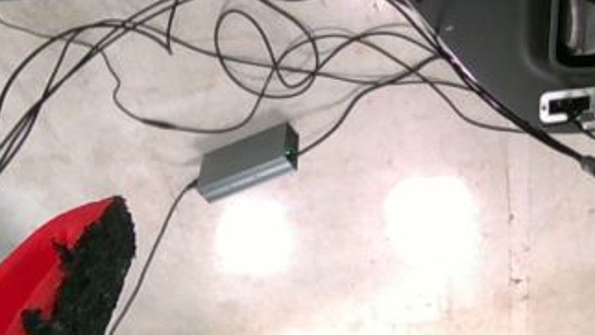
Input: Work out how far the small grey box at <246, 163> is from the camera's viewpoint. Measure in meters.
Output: 1.409 m
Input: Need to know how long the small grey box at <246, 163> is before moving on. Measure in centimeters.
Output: 21.5 cm
